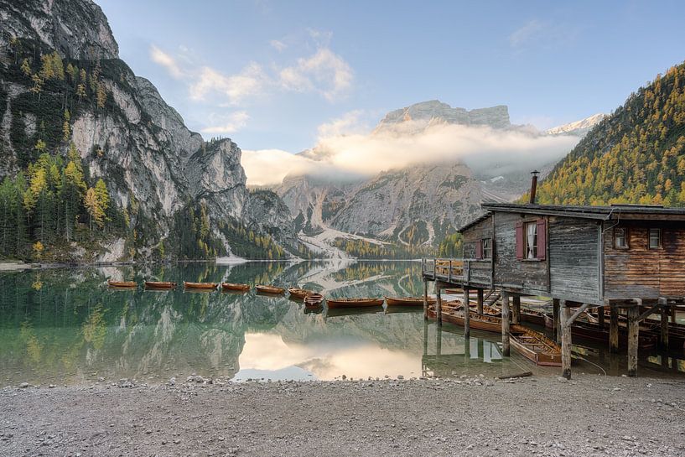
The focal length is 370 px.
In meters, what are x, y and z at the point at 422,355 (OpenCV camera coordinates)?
(5.14, 8.18, 23.72)

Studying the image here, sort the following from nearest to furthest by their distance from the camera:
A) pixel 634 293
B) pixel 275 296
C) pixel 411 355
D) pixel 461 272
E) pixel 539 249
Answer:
pixel 634 293 → pixel 539 249 → pixel 411 355 → pixel 461 272 → pixel 275 296

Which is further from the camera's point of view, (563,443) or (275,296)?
(275,296)

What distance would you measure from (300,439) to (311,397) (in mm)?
3952

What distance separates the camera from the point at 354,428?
1129 centimetres

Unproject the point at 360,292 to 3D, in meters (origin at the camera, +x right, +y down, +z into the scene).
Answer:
(3.35, 12.11, 69.81)

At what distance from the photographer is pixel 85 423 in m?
11.7

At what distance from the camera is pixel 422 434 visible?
10.8 m

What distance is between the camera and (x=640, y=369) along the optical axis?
18781 mm

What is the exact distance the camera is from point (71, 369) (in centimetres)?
1938

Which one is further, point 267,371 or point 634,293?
point 267,371

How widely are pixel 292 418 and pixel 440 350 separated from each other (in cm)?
1505

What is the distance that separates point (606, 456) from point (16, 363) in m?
26.6

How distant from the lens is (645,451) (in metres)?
9.63

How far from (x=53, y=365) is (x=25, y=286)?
49.2m

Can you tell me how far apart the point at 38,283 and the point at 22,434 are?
214 feet

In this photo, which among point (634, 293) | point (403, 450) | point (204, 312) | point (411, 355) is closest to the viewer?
point (403, 450)

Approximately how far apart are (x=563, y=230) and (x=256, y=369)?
1780cm

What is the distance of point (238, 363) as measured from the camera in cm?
2220

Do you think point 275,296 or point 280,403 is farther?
point 275,296

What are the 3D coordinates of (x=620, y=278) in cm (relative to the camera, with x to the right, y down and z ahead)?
(1195, 217, 1582)

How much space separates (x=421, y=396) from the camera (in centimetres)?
1425

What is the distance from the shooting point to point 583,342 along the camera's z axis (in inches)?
963
